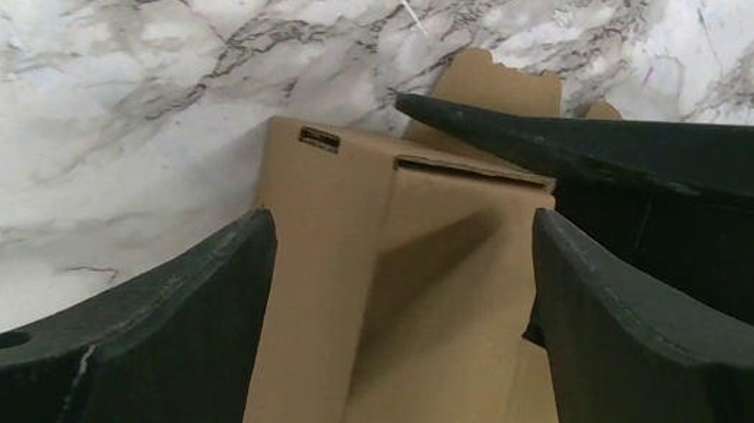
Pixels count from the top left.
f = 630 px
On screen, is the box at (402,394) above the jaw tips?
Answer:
No.
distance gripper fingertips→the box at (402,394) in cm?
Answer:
4.2 cm.
